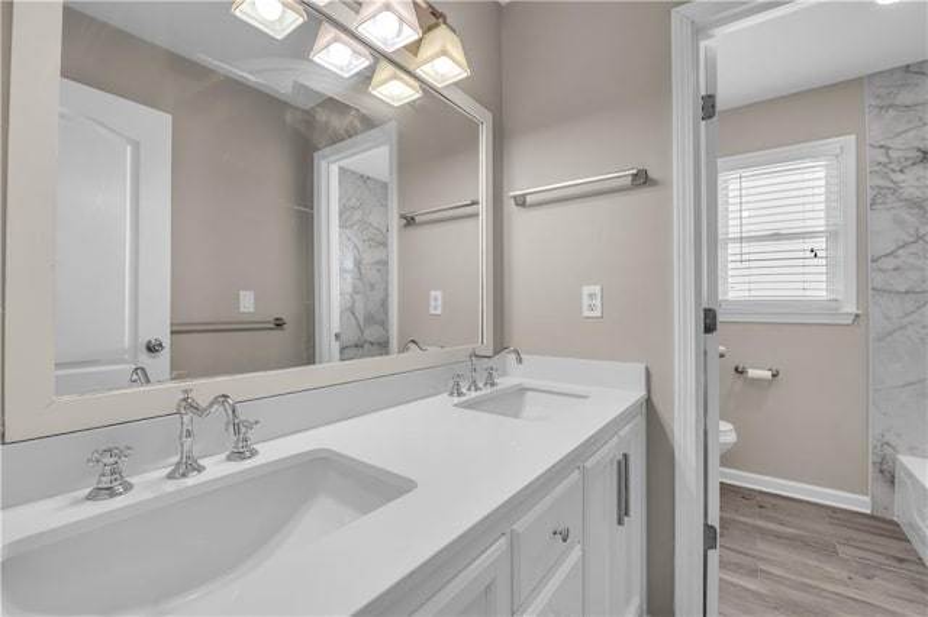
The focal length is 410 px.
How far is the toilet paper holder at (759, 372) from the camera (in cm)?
255.5
